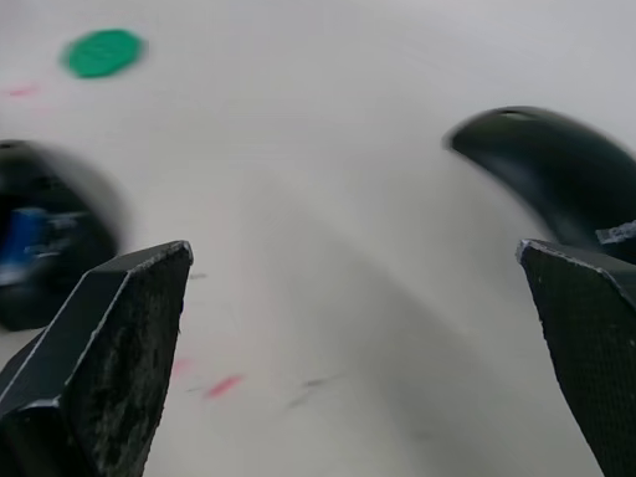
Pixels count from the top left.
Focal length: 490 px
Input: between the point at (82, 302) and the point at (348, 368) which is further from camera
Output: the point at (348, 368)
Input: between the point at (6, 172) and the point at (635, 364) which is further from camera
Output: the point at (6, 172)
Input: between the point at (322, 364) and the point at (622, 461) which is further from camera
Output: the point at (322, 364)
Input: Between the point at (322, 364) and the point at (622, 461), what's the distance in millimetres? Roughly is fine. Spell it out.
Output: one hundred seven millimetres
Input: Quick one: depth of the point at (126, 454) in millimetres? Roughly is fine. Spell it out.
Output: sixty-five millimetres
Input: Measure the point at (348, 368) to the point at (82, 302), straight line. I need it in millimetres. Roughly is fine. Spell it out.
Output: one hundred fourteen millimetres
